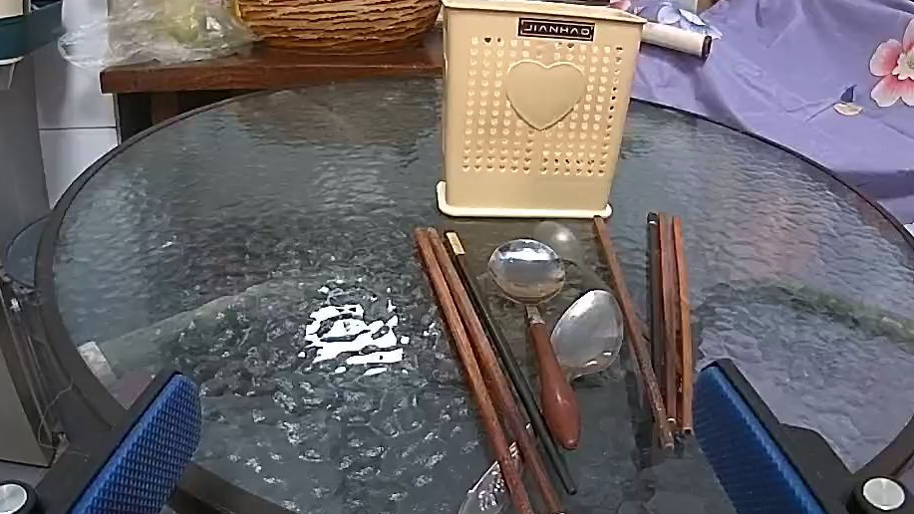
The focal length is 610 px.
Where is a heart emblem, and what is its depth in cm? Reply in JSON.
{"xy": [535, 106], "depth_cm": 42.3}
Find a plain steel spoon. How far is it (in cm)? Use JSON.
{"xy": [590, 335], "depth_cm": 30.0}
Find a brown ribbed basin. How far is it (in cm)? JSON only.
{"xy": [341, 6], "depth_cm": 93.0}
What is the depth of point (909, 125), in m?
0.726
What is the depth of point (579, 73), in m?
0.414
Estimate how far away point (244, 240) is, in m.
0.404
